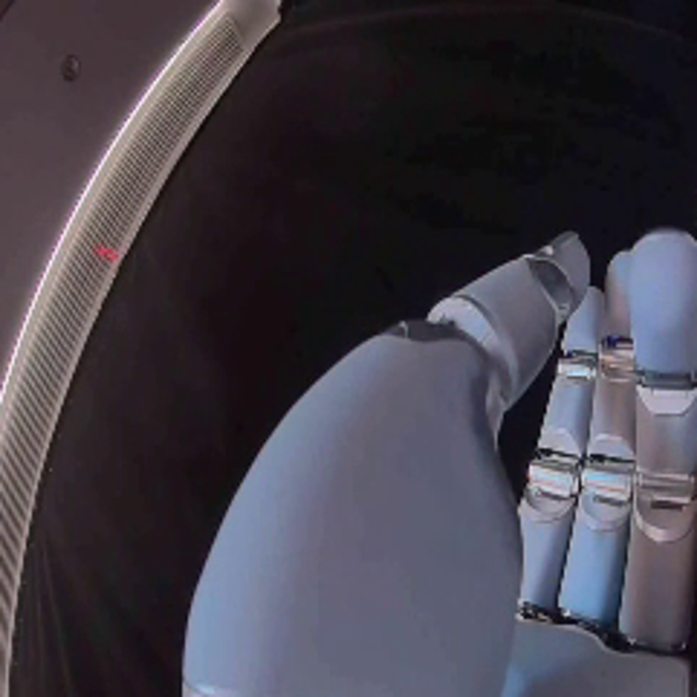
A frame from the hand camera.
viewer distance to the surface at (x=475, y=250): 26.9 in
camera distance difference the surface at (x=192, y=261) vs the surface at (x=571, y=96): 16.8 in
farther object (the surface at (x=646, y=198) | the surface at (x=154, y=186)): The surface at (x=154, y=186)
the surface at (x=227, y=247) distance from lens: 41.7 in
distance from camera to the surface at (x=623, y=201): 22.3 in
